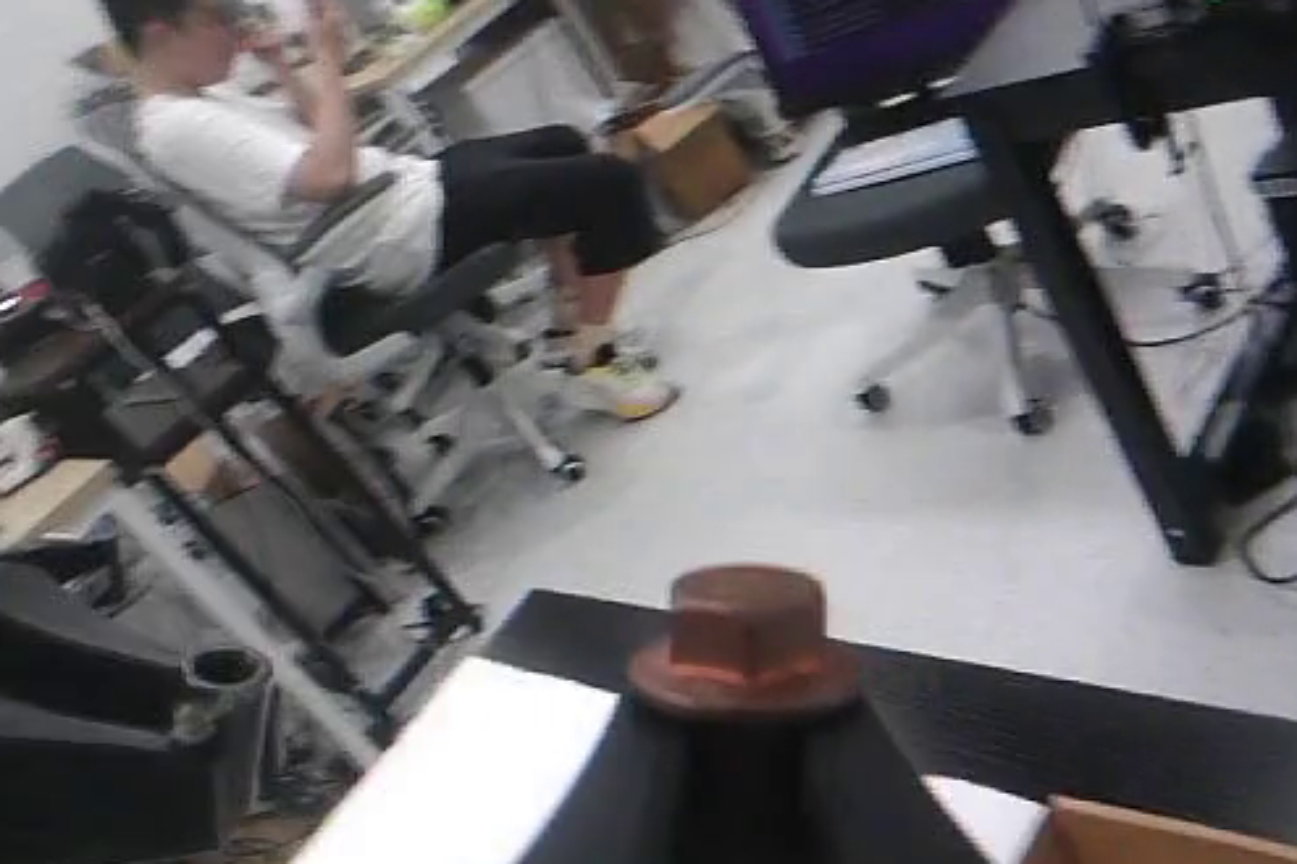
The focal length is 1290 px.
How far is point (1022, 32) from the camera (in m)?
1.430
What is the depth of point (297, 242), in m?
2.376
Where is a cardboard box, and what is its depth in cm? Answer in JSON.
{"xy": [686, 148], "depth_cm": 333.1}
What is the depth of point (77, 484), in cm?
174.7
